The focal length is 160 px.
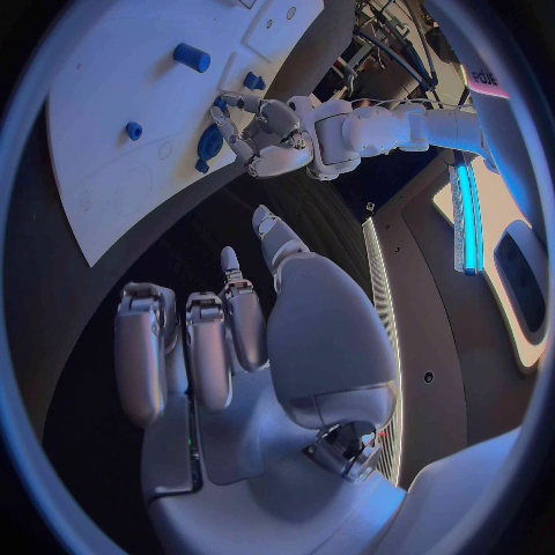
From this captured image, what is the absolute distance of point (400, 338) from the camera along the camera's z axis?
3.873ft

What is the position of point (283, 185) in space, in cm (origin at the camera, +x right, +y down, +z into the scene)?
(9.4, -63.2, 125.3)

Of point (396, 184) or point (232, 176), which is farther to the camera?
point (396, 184)

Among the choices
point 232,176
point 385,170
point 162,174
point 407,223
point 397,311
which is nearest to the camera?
point 162,174

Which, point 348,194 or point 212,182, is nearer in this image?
point 212,182

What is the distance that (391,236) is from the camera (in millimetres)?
1933

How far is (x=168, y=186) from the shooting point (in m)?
0.212

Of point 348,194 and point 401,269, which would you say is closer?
point 401,269

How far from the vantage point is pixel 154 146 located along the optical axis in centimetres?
13.4

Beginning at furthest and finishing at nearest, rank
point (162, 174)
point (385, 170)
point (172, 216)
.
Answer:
point (385, 170) → point (172, 216) → point (162, 174)

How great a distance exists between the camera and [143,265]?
10.25 inches

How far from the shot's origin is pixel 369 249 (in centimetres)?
223.6

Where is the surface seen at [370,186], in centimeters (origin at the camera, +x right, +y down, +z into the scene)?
(177.1, -131.4, 231.6)

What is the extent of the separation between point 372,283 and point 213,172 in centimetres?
214.8

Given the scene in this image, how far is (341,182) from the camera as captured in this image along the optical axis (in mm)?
2369

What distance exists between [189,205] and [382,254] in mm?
2413

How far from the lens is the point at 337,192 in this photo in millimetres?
2418

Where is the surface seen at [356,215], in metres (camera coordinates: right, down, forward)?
(1.532, -0.900, 2.522)

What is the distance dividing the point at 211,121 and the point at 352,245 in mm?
2042

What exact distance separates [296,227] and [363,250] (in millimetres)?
1674

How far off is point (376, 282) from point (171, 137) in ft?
7.408

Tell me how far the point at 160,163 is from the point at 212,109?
3.92 inches

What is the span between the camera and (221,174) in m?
0.397
